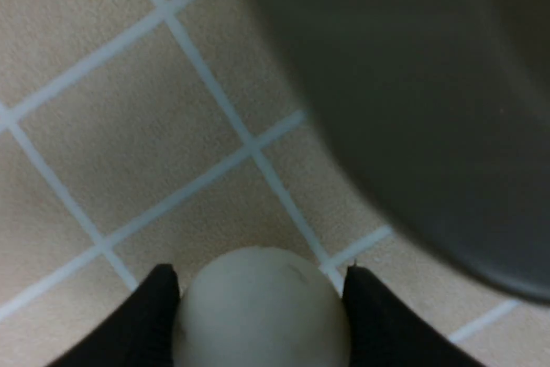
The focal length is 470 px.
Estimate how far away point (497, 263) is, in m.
0.137
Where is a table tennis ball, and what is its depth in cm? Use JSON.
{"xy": [261, 316], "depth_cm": 9.5}
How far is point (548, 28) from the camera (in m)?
0.125
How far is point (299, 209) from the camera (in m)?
0.131
